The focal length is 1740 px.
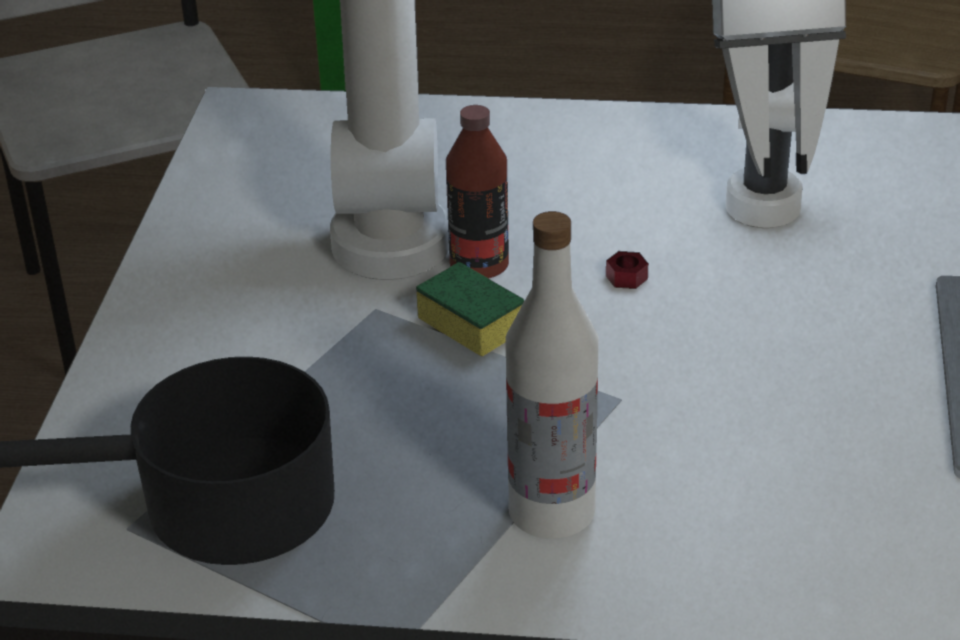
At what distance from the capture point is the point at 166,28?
10.756 ft

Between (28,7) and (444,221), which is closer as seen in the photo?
(444,221)

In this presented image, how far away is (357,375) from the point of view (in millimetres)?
1689

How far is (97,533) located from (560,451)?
1.364 ft

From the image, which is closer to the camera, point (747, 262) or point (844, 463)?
point (844, 463)

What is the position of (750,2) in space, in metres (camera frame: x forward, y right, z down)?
(1.316, 0.204, -0.240)

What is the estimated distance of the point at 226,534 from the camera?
1462 mm

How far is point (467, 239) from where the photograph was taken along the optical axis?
1789mm

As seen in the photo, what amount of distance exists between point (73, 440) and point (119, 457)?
4.1 cm

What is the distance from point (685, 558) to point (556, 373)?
8.44 inches

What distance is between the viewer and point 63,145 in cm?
294.2

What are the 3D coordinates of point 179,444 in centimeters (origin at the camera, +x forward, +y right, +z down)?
(158.1, -27.2, 11.3)

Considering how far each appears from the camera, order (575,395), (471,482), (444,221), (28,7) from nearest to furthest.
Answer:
(575,395) → (471,482) → (444,221) → (28,7)

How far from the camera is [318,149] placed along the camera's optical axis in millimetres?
2036

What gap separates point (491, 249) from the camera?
179.8 centimetres

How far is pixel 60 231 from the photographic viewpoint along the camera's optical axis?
3567mm

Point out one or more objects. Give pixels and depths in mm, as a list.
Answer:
- nut (627,269): 1790 mm
- pot (220,443): 1607 mm

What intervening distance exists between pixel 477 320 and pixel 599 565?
0.31 metres
